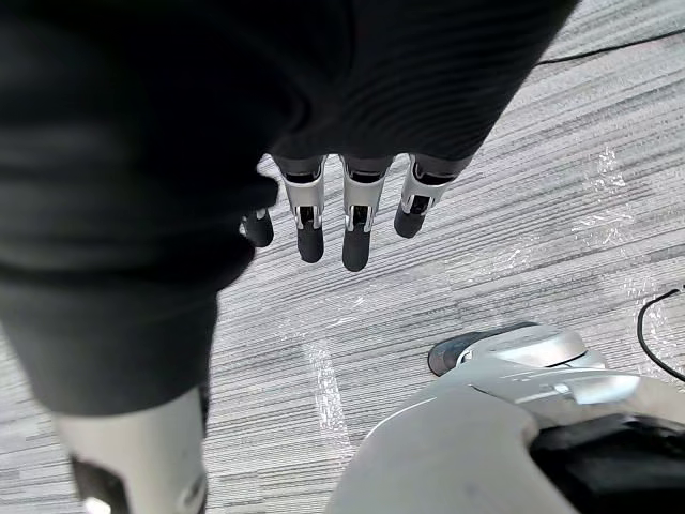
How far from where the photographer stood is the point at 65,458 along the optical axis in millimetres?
788

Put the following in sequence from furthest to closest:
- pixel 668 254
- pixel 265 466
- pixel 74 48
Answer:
pixel 265 466
pixel 668 254
pixel 74 48

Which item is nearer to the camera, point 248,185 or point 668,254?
point 248,185

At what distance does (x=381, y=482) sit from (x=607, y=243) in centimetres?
57.3

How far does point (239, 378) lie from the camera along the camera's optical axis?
2.187ft

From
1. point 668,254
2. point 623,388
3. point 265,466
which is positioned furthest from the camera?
point 265,466

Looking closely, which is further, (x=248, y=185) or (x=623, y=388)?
(x=623, y=388)

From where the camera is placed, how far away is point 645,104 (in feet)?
1.561

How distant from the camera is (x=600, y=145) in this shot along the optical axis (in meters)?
0.491

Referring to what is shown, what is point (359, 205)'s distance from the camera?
144mm

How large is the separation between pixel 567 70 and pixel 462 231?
0.304m

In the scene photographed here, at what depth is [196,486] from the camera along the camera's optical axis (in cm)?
6.4

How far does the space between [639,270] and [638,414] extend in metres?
0.494

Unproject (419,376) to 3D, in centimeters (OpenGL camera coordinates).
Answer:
(14.2, -17.9, -54.4)

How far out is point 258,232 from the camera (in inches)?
6.21

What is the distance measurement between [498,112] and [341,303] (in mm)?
529

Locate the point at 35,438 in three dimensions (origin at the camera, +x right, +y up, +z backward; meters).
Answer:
(-0.801, -0.447, -0.836)

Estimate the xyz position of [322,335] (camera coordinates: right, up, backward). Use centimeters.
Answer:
(-2.4, -12.2, -60.5)

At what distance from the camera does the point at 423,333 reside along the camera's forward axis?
1.790 feet

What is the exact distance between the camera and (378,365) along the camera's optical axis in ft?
1.866

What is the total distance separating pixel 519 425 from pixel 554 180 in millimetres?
548

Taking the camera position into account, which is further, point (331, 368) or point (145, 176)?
point (331, 368)

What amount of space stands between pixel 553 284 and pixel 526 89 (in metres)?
0.321
